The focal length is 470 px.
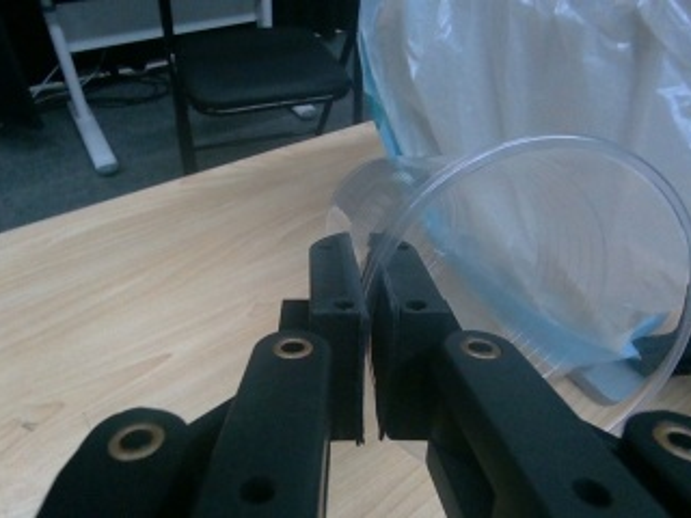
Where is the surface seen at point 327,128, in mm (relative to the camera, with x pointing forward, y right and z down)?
(1522, -62, -424)

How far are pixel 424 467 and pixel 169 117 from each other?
1.727 m

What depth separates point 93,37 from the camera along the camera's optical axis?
5.049 feet

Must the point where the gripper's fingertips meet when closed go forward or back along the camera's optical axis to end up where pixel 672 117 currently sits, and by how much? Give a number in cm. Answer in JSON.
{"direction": "forward", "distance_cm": 6.0}

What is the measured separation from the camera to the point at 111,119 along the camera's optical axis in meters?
1.681

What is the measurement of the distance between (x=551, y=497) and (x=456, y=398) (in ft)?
0.068

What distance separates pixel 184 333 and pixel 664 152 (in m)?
0.297

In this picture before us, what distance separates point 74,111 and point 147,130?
274mm

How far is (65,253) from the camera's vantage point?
14.96 inches

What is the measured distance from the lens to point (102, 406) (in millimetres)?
289

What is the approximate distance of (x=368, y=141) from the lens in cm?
54.1

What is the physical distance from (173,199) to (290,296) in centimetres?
16.7

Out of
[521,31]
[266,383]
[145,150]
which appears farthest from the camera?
[145,150]

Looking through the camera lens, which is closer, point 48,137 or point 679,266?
point 679,266

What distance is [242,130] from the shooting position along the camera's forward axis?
5.167 ft

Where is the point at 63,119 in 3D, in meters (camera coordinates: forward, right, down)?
(1.657, -1.041, -0.514)

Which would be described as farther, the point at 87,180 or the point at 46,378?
the point at 87,180

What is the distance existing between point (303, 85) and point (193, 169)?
13.22 inches

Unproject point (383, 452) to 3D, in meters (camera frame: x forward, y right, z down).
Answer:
(0.288, 0.023, 0.118)

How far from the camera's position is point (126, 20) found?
5.155ft

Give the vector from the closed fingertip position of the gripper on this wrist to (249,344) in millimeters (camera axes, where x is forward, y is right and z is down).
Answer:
(219, -72, 54)

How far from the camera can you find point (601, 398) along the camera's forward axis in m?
0.317

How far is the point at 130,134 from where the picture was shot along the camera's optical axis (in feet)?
5.317

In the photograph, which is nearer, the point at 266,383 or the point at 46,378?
the point at 266,383

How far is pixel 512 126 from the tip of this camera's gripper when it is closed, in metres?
0.142

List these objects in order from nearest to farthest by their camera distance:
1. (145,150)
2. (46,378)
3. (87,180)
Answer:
(46,378)
(87,180)
(145,150)

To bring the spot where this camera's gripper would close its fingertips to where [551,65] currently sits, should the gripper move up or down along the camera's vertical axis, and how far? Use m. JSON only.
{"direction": "up", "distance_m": 0.085}
